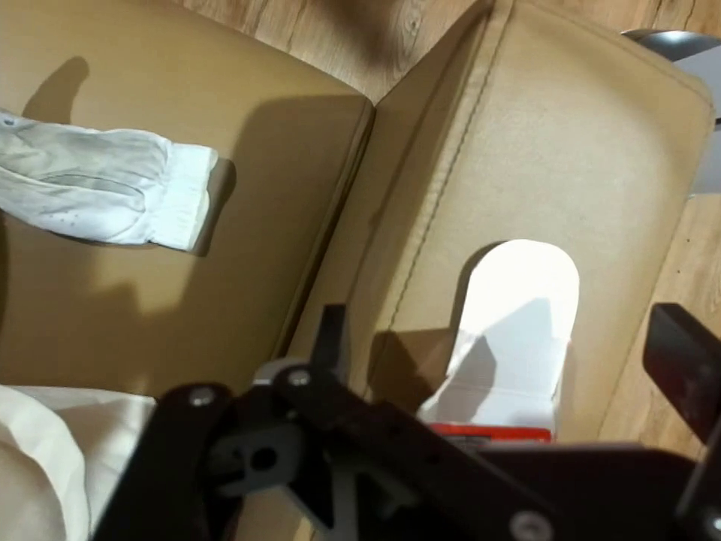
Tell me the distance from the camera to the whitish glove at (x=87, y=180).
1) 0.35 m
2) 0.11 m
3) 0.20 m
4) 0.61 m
1

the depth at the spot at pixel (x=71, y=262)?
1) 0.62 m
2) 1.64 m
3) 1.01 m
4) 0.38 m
4

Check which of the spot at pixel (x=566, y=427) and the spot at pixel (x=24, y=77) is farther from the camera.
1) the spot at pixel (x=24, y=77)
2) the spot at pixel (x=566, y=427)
1

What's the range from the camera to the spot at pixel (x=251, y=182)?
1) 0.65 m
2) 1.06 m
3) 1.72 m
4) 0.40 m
4

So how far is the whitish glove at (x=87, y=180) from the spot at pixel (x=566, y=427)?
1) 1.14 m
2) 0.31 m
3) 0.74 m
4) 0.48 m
2

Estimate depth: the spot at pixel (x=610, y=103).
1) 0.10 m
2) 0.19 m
2

